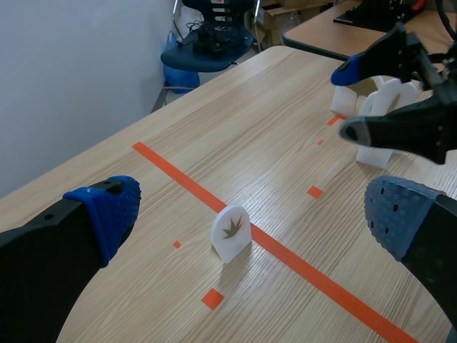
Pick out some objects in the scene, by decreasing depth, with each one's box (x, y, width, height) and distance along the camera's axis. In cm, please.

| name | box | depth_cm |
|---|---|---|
| cardboard box | [251, 0, 70, 49] | 194.4 |
| blue plastic bag | [164, 31, 36, 63] | 187.5 |
| dark blue chair | [161, 0, 93, 72] | 159.7 |
| black cable bundle | [181, 21, 64, 35] | 154.4 |
| white coaster holder | [331, 76, 87, 93] | 44.9 |
| white plastic coaster | [211, 204, 41, 59] | 33.2 |

